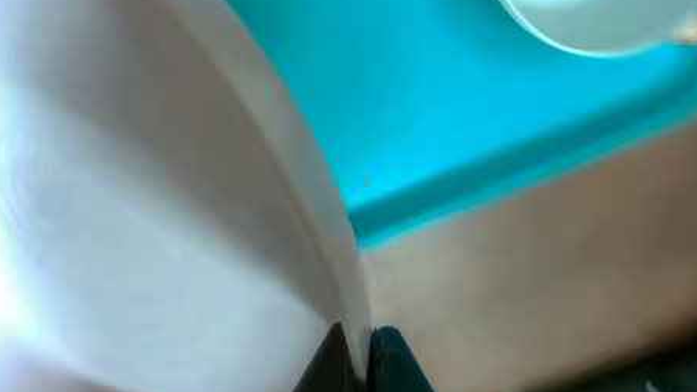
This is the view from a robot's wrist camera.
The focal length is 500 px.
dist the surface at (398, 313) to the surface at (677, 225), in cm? 17.5 centimeters
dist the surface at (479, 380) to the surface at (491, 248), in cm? 9.7 centimeters
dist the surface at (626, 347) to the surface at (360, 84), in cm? 26.0 centimeters
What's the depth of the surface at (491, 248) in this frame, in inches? 10.7 inches
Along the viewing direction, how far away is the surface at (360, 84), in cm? 21.7 centimeters
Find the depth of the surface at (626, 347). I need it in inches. 13.0 inches
